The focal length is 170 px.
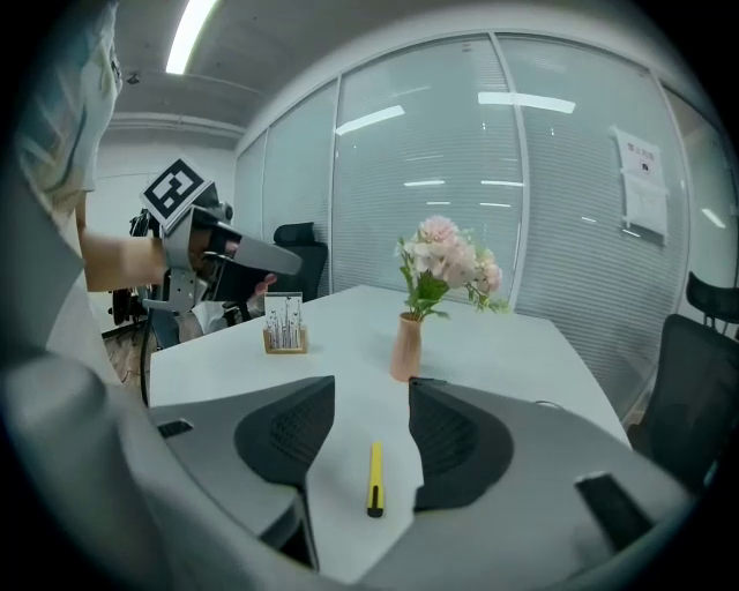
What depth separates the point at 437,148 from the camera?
68.9 centimetres

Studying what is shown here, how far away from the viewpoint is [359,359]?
38.7cm

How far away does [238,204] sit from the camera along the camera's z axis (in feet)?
7.18

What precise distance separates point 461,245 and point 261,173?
2436 millimetres

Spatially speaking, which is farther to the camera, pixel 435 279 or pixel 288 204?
pixel 288 204

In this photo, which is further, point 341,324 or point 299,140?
point 299,140

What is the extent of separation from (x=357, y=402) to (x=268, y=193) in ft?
7.03

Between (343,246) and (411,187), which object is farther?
(343,246)

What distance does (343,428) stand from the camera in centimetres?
22.0

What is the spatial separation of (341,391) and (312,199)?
1.38 meters

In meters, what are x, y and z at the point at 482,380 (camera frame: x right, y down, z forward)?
(0.238, 0.186, 0.306)

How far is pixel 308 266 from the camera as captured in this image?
1222 mm

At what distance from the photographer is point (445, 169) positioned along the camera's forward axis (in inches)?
27.48

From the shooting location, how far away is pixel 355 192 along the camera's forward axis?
3.319 feet

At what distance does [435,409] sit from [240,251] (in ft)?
0.66

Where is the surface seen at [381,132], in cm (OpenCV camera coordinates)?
(7.4, -95.3, 81.8)

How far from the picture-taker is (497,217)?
62.5 cm

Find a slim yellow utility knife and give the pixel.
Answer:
[377, 478]
